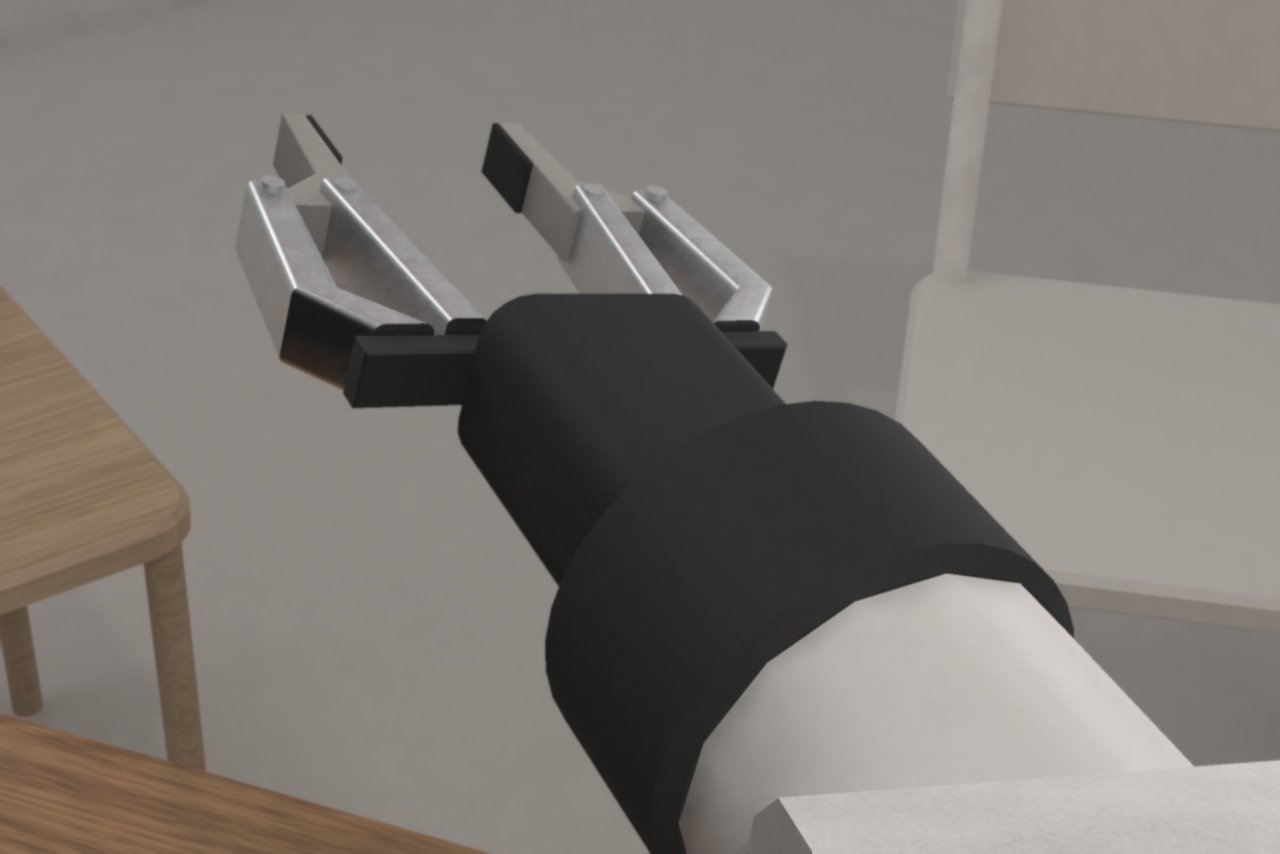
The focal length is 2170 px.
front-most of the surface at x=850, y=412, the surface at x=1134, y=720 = the surface at x=1134, y=720
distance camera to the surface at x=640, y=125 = 309 cm
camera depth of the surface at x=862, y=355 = 260 cm
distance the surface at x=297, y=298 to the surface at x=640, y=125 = 274 cm
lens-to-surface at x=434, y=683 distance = 208 cm
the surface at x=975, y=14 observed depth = 169 cm
